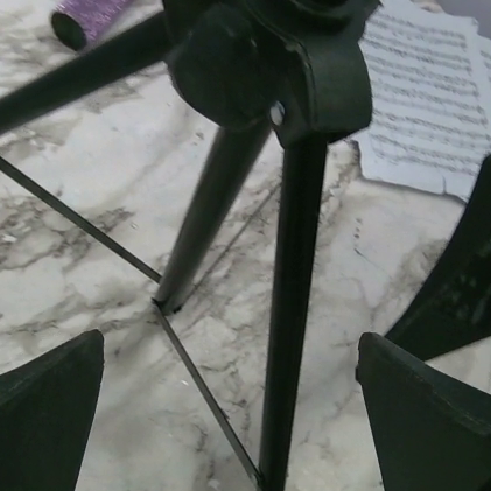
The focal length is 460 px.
Input: With pixel x growing to the right, is the purple glitter microphone's x-coordinate larger or smaller than the gripper's in the camera image?
A. smaller
B. larger
Output: A
Input: Sweeping your eyes across from the right edge, would the purple glitter microphone be seen after or before the midpoint?
A. after
B. before
Output: A
